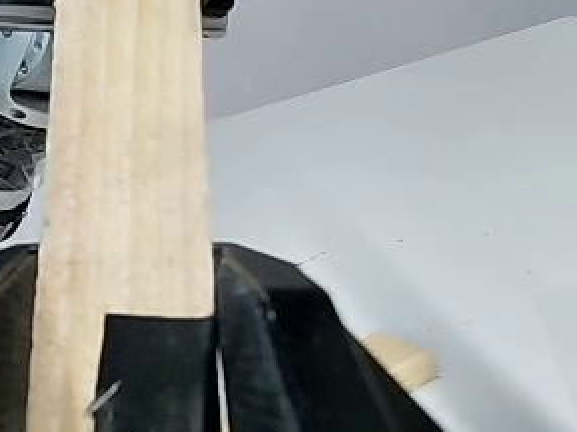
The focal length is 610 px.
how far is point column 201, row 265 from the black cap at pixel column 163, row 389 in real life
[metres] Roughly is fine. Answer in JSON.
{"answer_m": 0.02}
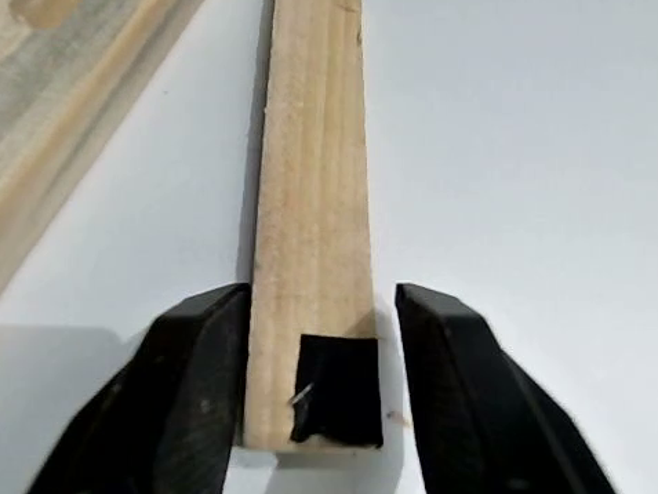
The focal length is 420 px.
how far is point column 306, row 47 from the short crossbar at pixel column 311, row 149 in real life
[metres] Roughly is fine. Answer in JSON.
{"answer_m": 0.04}
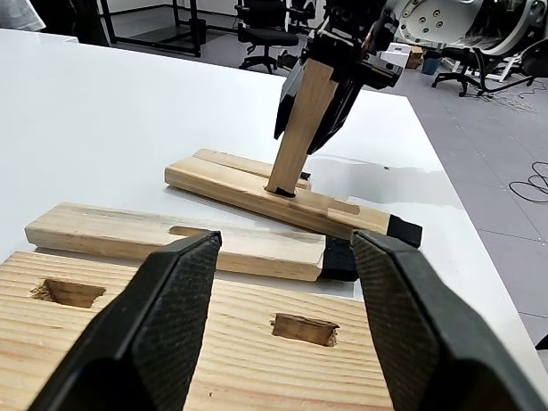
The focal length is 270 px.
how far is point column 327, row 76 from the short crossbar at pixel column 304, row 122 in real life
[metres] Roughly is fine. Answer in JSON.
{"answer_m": 0.04}
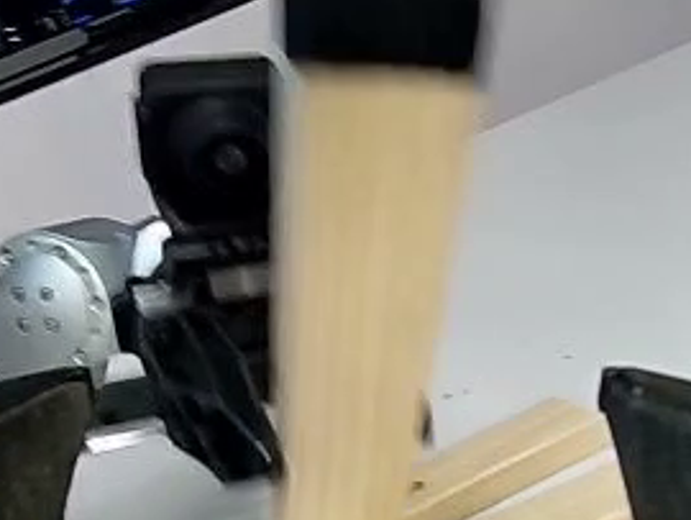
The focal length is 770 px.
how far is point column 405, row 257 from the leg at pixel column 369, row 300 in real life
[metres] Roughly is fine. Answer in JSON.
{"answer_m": 0.01}
